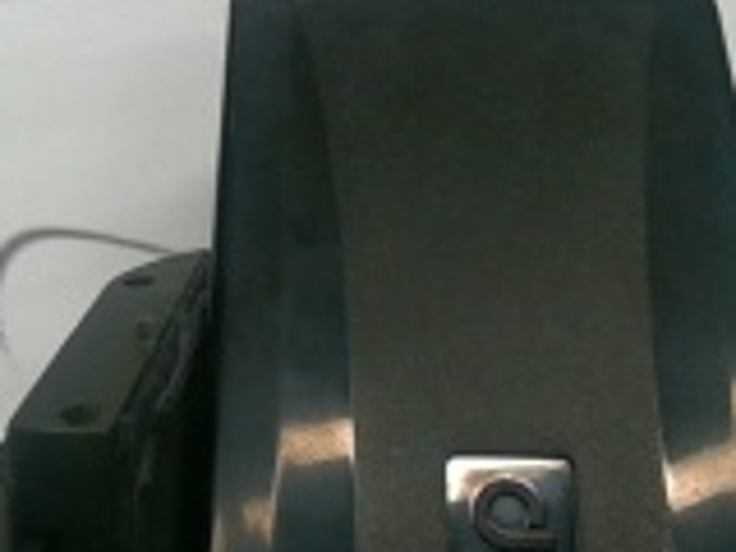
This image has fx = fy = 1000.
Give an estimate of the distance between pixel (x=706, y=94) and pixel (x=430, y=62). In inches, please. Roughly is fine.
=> 1 in
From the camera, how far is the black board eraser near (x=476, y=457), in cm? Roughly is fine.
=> 8 cm
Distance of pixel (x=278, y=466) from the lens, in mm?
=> 77 mm
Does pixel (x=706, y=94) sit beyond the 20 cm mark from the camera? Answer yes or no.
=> no
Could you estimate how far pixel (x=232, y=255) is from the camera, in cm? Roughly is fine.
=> 9 cm
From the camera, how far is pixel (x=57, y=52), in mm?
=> 137 mm
